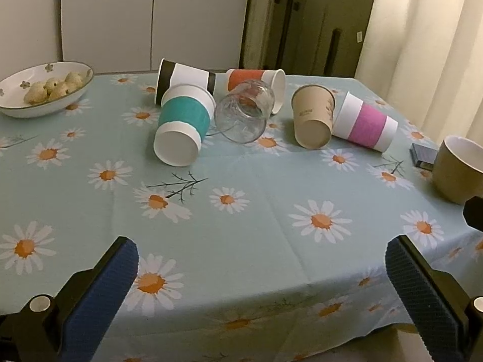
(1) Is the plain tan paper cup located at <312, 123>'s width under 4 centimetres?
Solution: no
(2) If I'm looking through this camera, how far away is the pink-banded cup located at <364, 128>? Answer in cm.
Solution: Around 44.0 centimetres.
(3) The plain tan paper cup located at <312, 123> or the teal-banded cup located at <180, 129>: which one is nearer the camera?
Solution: The teal-banded cup is closer to the camera.
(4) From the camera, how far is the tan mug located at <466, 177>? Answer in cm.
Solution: It's 34.6 centimetres away.
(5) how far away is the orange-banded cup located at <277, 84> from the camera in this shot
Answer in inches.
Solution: The orange-banded cup located at <277, 84> sits about 19.4 inches away.
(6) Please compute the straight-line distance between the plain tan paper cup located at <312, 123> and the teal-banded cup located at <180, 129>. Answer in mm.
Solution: roughly 179 millimetres
